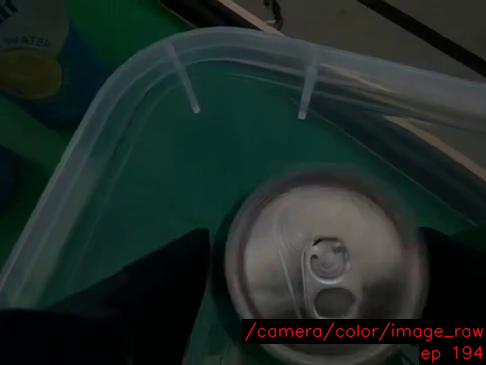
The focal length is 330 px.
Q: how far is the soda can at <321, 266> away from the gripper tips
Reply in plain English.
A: Measured at the fingertips, my distance to the soda can at <321, 266> is 2.8 cm.
